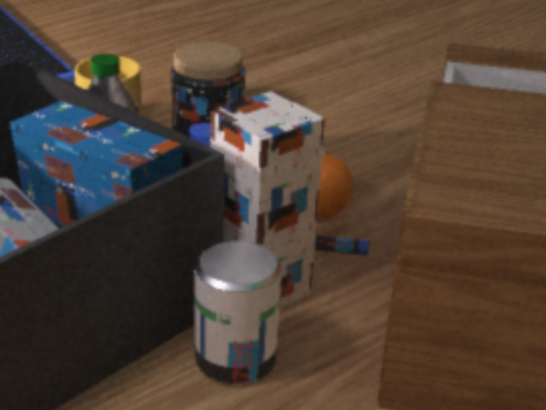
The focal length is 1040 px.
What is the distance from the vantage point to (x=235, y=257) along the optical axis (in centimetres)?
89.6

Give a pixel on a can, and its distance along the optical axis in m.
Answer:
(237, 312), 0.871 m

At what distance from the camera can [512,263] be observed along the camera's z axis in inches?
31.61

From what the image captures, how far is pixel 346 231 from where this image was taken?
1148 mm

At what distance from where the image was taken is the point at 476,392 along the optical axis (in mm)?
871

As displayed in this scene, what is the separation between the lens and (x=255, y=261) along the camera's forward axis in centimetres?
89.2

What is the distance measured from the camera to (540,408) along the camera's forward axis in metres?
0.87

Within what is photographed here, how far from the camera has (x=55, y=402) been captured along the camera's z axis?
877 mm

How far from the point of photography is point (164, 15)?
1680 millimetres

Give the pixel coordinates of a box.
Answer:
[85, 160]
